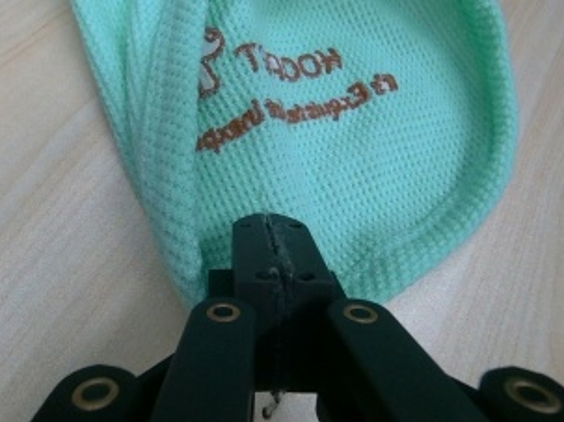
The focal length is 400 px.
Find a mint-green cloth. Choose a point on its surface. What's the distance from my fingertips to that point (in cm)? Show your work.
Where the fingertips would meet: pixel (267, 246), depth ≈ 11.2 cm
Mint-green cloth: pixel (319, 112), depth ≈ 11.1 cm
Forward = object depth - fingertip depth = 11.1 - 11.2 = -0.1 cm
Right of the fingertips ≈ 1.4 cm
Down from the fingertips ≈ -3.7 cm
Distance = √(forward² + right² + down²) = √((-0.1)² + 1.4² + (-3.7)²) = 4.0 cm
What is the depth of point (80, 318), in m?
0.102
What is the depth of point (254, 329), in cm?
6.5
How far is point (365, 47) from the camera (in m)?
0.124
